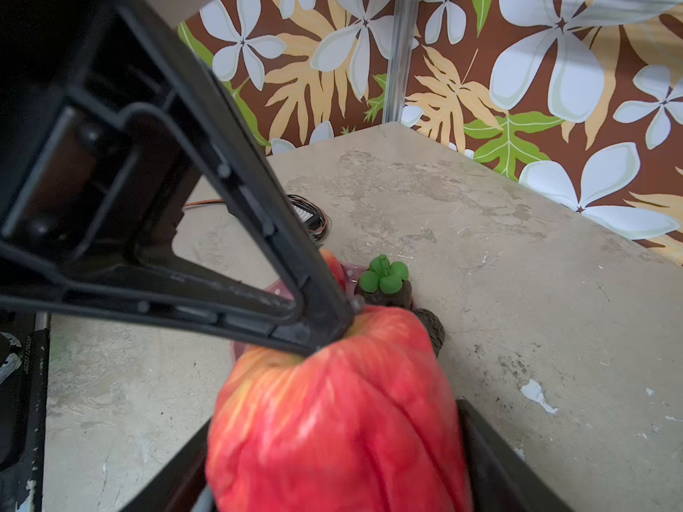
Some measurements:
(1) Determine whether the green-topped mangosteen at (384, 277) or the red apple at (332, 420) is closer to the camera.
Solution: the red apple
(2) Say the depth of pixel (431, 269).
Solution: 37.9 cm
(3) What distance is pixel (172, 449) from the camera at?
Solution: 23.6 cm
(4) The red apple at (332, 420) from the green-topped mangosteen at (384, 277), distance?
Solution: 21.8 cm
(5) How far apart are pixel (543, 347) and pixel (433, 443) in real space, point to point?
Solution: 30.8 cm
